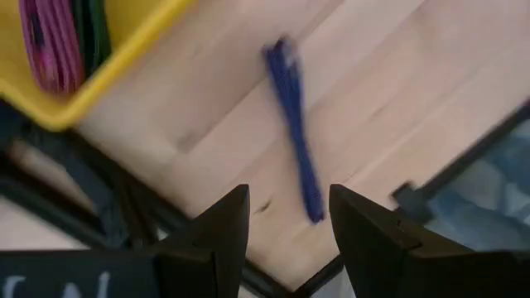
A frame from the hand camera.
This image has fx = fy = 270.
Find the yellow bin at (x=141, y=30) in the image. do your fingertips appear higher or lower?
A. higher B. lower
B
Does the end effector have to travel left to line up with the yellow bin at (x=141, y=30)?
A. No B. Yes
B
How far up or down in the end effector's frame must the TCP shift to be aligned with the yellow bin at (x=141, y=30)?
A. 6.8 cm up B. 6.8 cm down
A
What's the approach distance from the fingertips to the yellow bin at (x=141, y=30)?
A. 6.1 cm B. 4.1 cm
A
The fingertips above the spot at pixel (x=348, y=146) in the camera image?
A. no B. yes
A
